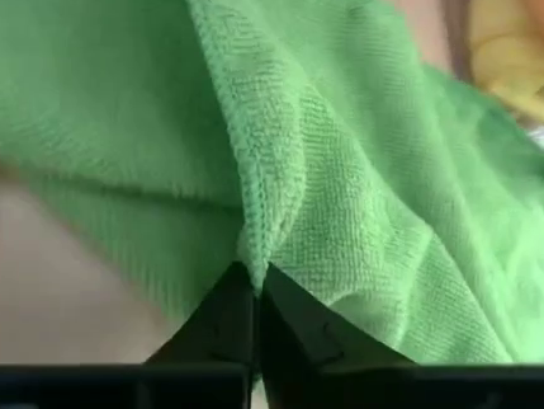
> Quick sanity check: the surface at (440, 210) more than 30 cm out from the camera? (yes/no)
No.
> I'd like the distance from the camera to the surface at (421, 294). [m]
The surface at (421, 294) sits about 0.167 m away.
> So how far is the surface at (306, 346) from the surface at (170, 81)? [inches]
Around 3.6 in, point to point.
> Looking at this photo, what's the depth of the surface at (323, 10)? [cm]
That's 17.2 cm.
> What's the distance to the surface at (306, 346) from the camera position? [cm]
It's about 6.6 cm away.
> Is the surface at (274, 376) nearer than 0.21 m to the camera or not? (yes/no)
Yes.
